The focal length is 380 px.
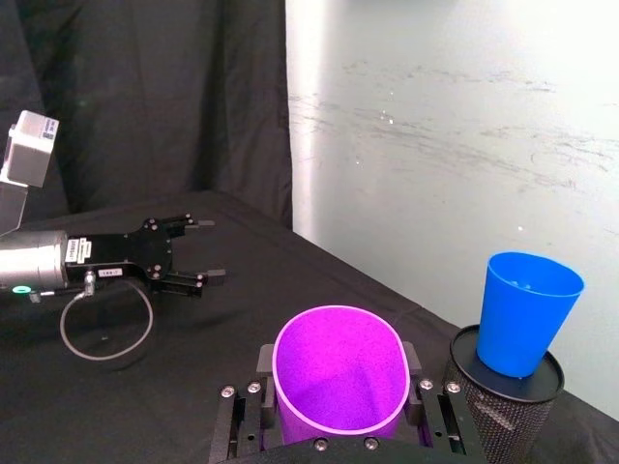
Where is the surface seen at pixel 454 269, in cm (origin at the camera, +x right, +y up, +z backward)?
(30.9, -7.8, -80.7)

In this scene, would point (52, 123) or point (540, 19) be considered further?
point (540, 19)

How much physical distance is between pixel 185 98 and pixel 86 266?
1.782 ft

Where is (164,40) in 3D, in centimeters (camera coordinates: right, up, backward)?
(-28.3, 37.9, -74.2)

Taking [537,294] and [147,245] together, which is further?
[147,245]

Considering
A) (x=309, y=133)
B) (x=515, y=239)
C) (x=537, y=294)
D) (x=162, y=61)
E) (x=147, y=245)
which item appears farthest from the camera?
(x=309, y=133)

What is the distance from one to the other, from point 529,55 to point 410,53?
0.23 m

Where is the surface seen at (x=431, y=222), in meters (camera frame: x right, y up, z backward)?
(0.265, 0.021, -0.819)

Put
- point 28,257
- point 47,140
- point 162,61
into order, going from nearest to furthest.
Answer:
point 47,140 < point 28,257 < point 162,61

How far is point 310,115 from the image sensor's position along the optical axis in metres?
1.02

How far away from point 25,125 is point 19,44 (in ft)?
1.72

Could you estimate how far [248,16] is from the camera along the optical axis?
834 millimetres

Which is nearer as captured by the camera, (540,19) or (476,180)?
(540,19)

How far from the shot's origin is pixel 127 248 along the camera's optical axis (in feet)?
1.28

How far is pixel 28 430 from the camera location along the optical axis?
0.33m

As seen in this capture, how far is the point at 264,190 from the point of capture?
1008 millimetres

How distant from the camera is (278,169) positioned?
3.280 feet

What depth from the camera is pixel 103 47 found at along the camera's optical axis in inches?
27.74

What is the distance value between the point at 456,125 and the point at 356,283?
0.38 m

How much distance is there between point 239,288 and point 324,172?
1.853ft

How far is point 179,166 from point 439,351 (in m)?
0.67

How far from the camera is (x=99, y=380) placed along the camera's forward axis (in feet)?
1.26

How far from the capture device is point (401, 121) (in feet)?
2.66
